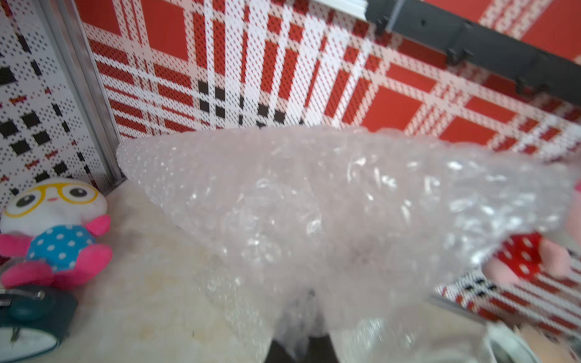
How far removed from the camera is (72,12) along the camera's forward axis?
347 mm

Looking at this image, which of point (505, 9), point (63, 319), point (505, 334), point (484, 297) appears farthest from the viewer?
point (484, 297)

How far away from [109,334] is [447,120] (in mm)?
595

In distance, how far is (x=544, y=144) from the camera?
29.5cm

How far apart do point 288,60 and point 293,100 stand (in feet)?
0.19

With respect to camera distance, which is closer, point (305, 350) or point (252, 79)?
point (305, 350)

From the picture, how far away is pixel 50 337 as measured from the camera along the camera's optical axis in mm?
297

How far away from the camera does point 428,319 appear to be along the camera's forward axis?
47.6cm

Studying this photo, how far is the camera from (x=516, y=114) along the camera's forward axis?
0.929 feet

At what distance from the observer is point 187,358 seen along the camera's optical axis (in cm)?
33.5

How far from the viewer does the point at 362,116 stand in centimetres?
34.3

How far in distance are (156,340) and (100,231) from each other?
19.5cm

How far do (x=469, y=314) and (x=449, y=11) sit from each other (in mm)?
624

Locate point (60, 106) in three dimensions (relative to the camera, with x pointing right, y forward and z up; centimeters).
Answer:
(-42.2, 40.4, 12.8)

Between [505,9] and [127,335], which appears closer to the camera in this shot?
[505,9]

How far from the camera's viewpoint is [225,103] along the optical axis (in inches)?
15.36

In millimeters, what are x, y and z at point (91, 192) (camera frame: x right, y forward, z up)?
(-361, 399, -19)

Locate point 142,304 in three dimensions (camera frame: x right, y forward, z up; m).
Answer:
(-0.248, 0.367, -0.193)

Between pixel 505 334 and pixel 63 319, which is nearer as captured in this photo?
pixel 63 319

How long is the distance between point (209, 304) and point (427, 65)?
1.620 ft

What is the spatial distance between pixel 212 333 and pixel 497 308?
0.66 metres

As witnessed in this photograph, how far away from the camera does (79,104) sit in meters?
0.43

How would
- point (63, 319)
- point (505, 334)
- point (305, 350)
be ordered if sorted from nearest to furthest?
point (305, 350) → point (63, 319) → point (505, 334)
